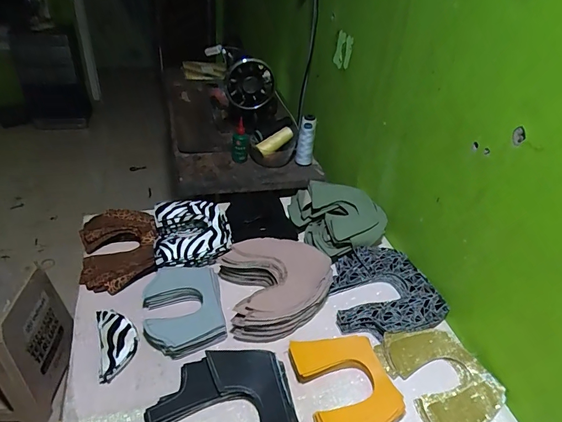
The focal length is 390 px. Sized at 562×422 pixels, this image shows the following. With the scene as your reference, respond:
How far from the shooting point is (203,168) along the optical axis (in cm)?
101.6

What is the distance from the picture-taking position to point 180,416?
0.517 meters

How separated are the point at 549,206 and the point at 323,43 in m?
0.745

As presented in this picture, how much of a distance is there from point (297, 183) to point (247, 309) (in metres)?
0.450

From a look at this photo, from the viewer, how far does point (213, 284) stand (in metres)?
0.656

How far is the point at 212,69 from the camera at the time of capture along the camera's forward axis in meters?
1.487

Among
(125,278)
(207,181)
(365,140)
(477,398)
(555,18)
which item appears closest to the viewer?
(555,18)

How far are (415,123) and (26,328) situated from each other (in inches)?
43.49

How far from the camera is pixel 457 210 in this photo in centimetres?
62.6

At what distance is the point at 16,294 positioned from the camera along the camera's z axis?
1.024 metres

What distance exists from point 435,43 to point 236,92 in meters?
0.520

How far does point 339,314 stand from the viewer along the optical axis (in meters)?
0.660

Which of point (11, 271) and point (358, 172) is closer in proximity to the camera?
point (358, 172)

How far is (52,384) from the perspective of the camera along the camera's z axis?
114.7 cm

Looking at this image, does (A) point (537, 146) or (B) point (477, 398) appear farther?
(B) point (477, 398)

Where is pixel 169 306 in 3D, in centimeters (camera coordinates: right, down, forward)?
(-18.7, 15.9, 65.6)

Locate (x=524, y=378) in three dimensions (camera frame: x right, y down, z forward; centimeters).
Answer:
(33.3, 22.9, 53.5)

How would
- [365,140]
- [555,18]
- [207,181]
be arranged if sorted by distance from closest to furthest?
[555,18] → [365,140] → [207,181]

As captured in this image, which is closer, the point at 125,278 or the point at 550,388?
the point at 550,388

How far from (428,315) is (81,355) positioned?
0.545 m

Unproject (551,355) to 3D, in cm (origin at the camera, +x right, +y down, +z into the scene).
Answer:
(34.2, 18.2, 49.5)

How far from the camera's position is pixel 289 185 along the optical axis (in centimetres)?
99.3

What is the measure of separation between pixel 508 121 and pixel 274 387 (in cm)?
47.4
